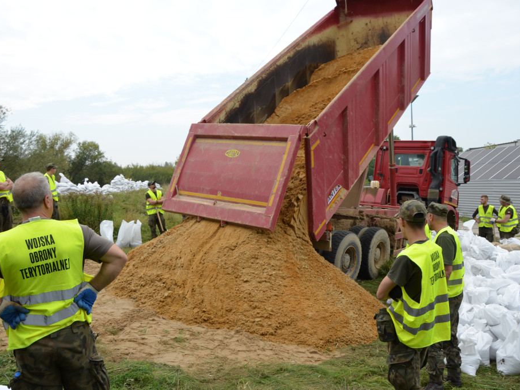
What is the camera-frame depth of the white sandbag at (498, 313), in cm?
433.2
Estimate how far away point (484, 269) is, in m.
6.184
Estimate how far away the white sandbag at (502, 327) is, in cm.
418.4
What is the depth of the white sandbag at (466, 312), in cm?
456.2
